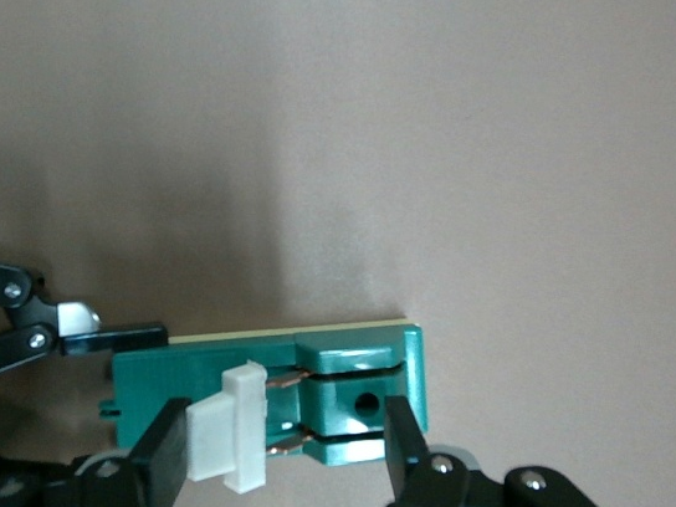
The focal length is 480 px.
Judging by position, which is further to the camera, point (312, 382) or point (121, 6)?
point (121, 6)

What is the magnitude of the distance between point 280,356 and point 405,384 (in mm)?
48

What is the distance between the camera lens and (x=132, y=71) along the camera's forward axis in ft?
0.654

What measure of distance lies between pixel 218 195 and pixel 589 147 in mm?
175

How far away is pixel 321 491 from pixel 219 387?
76 mm

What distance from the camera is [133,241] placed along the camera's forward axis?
0.654 feet

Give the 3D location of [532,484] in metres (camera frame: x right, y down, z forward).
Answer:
(0.042, 0.050, 0.105)

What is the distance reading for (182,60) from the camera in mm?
202

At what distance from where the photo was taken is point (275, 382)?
0.173 meters

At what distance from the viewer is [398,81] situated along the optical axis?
21.7 cm

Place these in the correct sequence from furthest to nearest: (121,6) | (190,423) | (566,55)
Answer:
1. (566,55)
2. (121,6)
3. (190,423)

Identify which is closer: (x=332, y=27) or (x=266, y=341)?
(x=266, y=341)

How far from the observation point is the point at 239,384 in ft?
0.465

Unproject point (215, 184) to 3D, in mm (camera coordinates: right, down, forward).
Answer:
(-53, -30, 205)

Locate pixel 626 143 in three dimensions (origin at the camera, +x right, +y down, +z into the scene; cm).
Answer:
(13.8, -5.3, 23.4)

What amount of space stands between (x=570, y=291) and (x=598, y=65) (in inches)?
4.27

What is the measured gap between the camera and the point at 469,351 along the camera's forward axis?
222 millimetres

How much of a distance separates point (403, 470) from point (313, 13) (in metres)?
0.186

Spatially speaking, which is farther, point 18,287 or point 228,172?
point 228,172

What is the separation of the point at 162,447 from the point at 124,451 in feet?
0.181

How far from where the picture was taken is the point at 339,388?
0.167 meters

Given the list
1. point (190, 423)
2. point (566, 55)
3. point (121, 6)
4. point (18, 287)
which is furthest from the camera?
point (566, 55)

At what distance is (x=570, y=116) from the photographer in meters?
0.230
